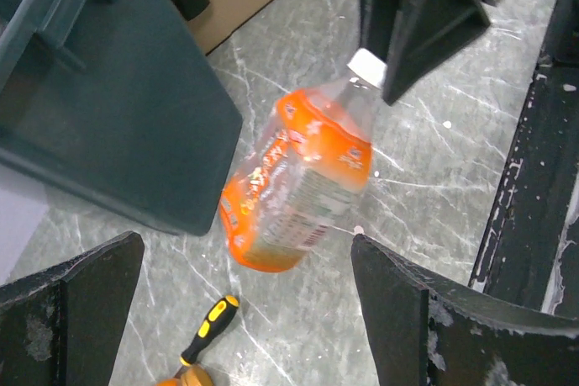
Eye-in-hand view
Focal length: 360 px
Question: Which direction on screen, down or up, brings the large orange bottle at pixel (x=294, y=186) to the bin at pixel (x=97, y=108)?
Answer: Up.

Question: Moving the bin at pixel (x=97, y=108) toward the large orange bottle: is that a move to the left or to the right in this view?
Answer: Right.

Question: In the direction the gripper is pointing, would moving 4 cm leave the fingertips short of the large orange bottle?
Answer: Yep.

